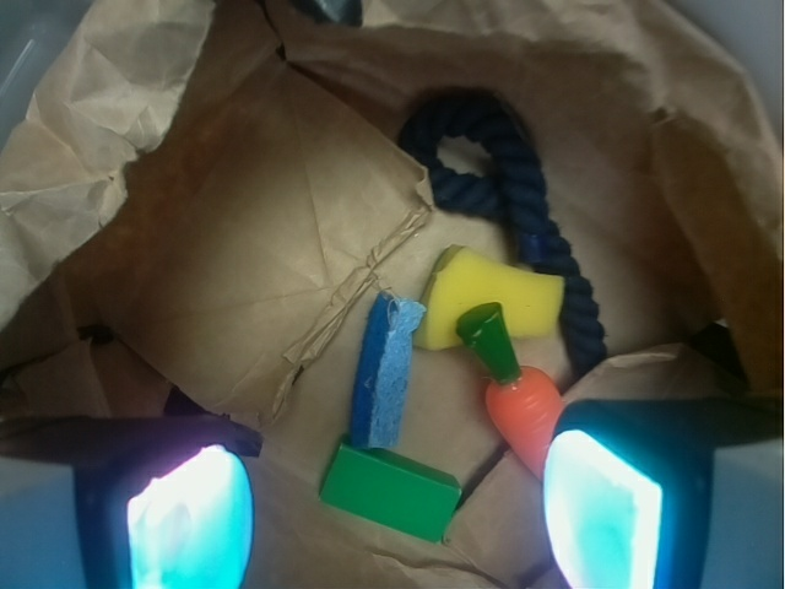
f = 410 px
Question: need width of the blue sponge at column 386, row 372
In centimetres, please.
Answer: 2.2 cm

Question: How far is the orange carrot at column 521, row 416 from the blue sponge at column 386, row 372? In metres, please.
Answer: 0.057 m

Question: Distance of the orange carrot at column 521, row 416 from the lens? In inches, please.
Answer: 6.3 in

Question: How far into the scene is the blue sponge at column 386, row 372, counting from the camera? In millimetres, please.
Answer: 165 mm

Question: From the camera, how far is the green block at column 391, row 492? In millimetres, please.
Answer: 182 mm

